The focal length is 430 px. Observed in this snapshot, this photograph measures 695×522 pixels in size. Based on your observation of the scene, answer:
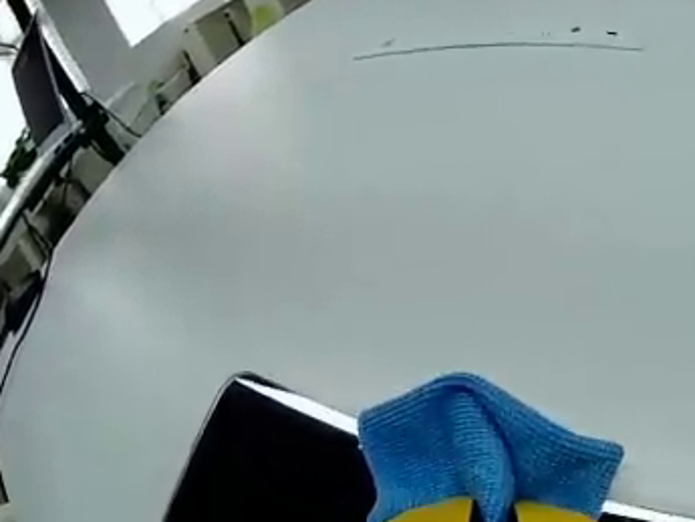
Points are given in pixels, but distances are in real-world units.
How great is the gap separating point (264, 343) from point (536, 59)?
289 mm

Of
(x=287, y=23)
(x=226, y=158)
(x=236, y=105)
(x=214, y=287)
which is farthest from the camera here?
(x=287, y=23)

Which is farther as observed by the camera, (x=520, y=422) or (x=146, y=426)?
(x=146, y=426)

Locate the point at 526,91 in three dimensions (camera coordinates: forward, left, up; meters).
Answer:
(0.263, -0.117, 0.123)

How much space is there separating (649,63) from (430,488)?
32.8 centimetres

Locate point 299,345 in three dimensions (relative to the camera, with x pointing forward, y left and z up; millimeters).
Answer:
(200, 24, -39)

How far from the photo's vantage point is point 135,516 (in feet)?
0.601

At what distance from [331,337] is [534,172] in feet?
0.442

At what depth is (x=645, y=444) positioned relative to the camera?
4.06 inches

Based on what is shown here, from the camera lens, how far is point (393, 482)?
0.105 m

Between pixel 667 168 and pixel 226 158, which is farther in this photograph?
pixel 226 158

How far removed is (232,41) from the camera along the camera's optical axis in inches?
155.58

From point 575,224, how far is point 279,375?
155 mm

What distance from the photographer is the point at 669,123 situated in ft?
0.623

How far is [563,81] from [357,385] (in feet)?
0.815

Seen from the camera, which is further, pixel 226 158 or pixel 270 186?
pixel 226 158

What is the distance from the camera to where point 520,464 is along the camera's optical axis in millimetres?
90

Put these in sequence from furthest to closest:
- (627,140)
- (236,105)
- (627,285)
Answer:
(236,105) → (627,140) → (627,285)

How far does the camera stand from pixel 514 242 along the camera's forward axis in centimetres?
18.2

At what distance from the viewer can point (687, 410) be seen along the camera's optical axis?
4.02 inches

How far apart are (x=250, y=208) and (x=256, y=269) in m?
0.069

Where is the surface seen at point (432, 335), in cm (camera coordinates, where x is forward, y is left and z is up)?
(17.0, -3.5, -3.1)

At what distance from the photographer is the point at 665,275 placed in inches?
5.38
